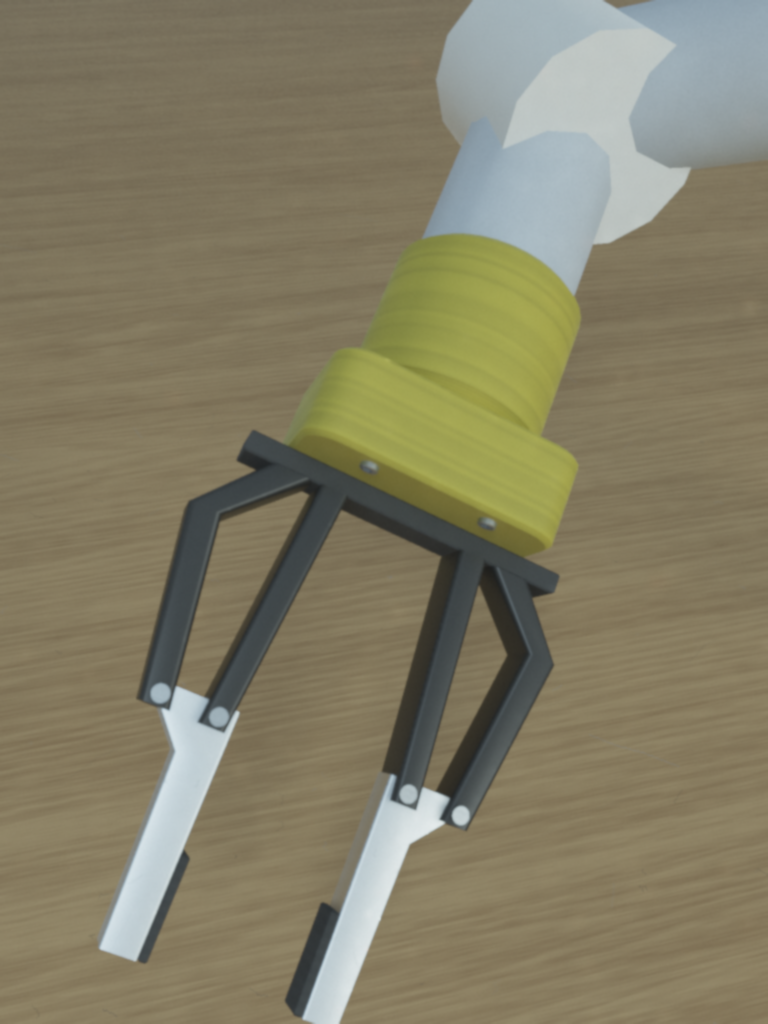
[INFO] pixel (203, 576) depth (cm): 23.8
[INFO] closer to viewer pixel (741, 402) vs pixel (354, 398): pixel (354, 398)
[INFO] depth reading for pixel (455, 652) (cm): 25.3
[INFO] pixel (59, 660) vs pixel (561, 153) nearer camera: pixel (561, 153)
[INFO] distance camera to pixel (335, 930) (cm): 23.4
